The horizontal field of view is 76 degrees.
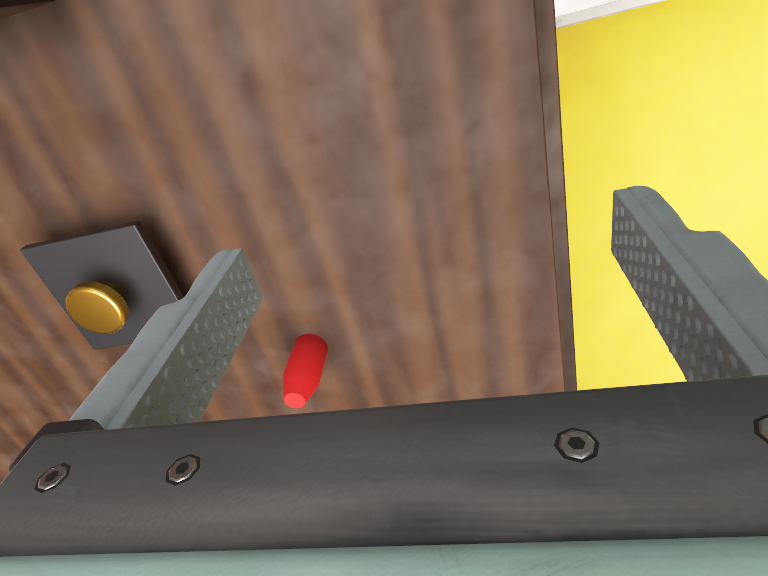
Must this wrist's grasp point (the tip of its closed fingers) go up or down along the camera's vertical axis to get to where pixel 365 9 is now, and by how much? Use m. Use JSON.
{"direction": "up", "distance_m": 0.179}

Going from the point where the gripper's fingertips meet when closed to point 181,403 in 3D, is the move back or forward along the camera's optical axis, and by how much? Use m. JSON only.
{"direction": "back", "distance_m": 0.036}

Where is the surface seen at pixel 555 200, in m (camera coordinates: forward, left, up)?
(0.446, -0.155, 0.079)

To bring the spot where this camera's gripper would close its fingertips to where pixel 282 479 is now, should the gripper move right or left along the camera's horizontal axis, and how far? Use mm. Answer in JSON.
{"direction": "left", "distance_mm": 24}

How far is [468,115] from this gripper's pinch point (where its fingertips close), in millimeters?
256

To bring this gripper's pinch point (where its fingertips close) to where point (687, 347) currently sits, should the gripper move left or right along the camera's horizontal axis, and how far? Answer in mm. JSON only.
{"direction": "right", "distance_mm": 50}

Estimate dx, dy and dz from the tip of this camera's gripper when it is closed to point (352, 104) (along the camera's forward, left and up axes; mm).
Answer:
(223, 35, 127)

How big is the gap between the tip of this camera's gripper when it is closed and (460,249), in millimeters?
292

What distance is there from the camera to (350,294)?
474 millimetres

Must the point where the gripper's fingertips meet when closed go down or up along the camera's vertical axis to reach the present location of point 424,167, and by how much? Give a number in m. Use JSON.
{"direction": "up", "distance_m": 0.085}

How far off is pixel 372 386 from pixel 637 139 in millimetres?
871

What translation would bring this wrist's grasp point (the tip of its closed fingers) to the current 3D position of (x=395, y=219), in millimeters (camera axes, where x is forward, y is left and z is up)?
(274, 1, 47)

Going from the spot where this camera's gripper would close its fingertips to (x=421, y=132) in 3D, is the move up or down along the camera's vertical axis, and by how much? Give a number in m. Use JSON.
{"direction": "up", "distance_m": 0.109}

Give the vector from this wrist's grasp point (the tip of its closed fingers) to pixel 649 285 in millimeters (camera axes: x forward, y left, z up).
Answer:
(-36, -51, -11)

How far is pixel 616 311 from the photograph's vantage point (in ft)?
4.29

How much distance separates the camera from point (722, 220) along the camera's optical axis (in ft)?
3.75

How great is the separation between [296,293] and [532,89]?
0.27 m

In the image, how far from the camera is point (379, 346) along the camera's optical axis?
50.8 centimetres

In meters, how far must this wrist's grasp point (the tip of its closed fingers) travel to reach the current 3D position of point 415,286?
0.31

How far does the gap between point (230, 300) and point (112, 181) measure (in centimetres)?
35.5
